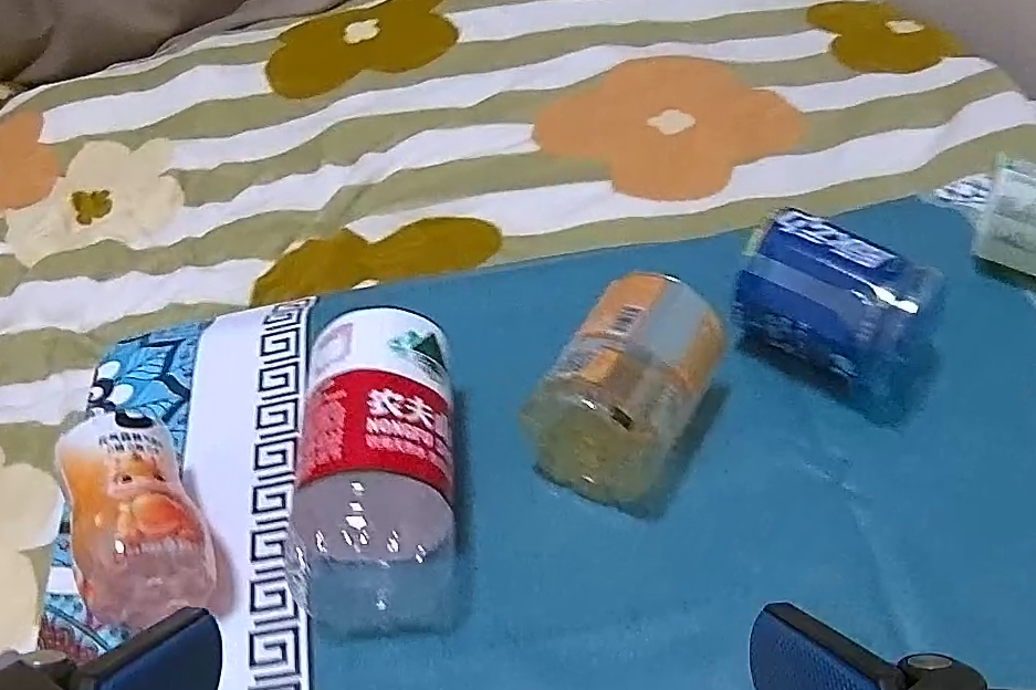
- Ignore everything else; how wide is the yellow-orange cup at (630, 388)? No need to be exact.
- 2 inches
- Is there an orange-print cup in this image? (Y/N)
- Y
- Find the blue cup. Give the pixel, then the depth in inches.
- (834, 313), 13 inches
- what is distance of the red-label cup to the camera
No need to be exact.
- 11 inches
